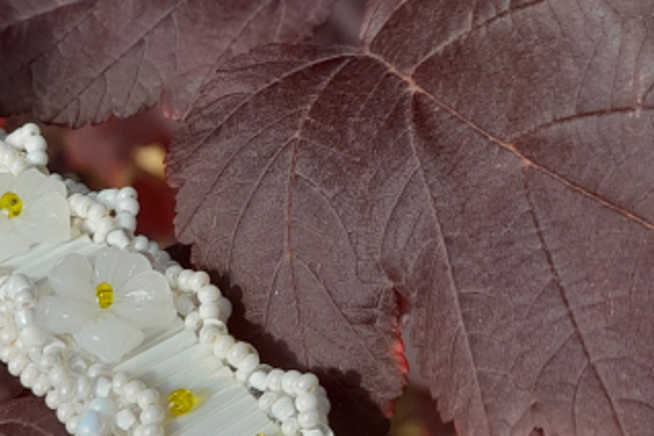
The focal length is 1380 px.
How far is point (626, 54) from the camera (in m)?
0.144
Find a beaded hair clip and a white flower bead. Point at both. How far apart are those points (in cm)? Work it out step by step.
Beaded hair clip: at (91, 328), depth ≈ 15.1 cm
White flower bead: at (107, 301), depth ≈ 15.3 cm
Gap across the image ≈ 0.3 cm
Depth gap = 15.3 − 15.1 = 0.2 cm
Total distance = √(gap across the image² + depth gap²) = √(0.3² + 0.2²) = 0.4 cm
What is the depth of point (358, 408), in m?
0.149
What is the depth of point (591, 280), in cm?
14.0
